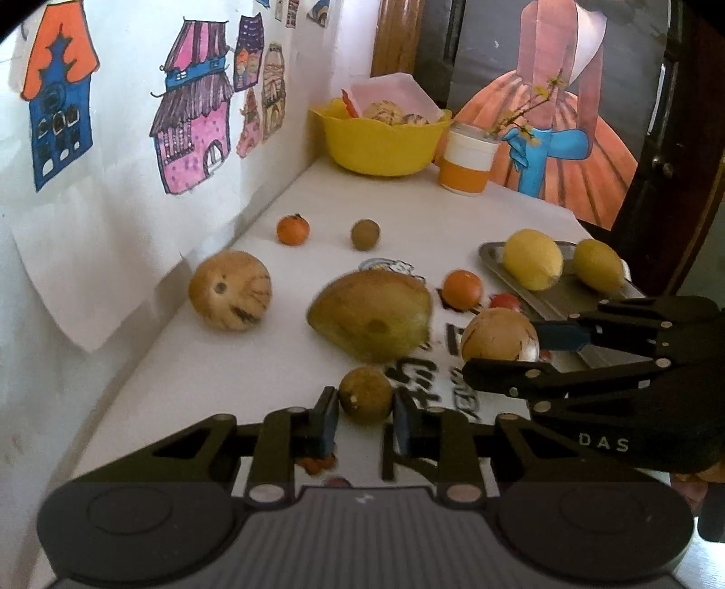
the large green-yellow mango at pixel x=372, y=315-the orange-and-white cup at pixel x=467, y=163 closer to camera:
the large green-yellow mango
the tangerine at pixel x=293, y=230 range from camera:
11.1 inches
the small brown round fruit at pixel x=366, y=393 camera range:
6.0 inches
farther target (the spot at pixel x=139, y=80, the small olive-brown fruit at pixel x=365, y=234):
the small olive-brown fruit at pixel x=365, y=234
the striped tan melon at pixel x=230, y=290 depth:
7.0 inches
the spot at pixel x=493, y=215 distance from viewpoint:
16.9 inches
3D dist the small olive-brown fruit at pixel x=365, y=234 to the orange-and-white cup at pixel x=467, y=163:
10.4 inches
closer to viewer the spot at pixel x=442, y=190 vs the yellow bowl at pixel x=385, y=141:
the yellow bowl at pixel x=385, y=141
